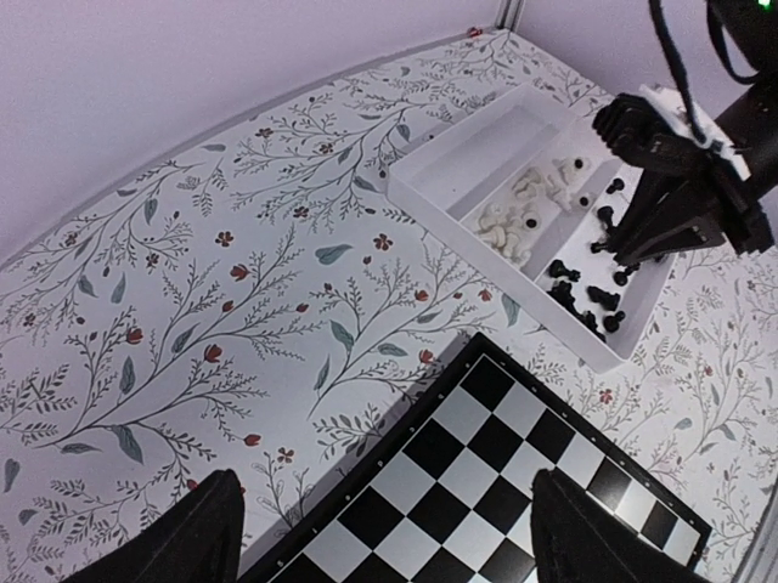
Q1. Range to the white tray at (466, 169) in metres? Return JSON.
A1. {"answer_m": 0.416}

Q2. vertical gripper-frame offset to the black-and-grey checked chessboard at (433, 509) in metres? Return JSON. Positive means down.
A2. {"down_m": 0.149}

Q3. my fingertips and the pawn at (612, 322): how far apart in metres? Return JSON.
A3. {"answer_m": 0.317}

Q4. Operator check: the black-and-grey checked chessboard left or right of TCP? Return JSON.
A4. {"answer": "right"}

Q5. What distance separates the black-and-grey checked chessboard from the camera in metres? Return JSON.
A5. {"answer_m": 0.243}

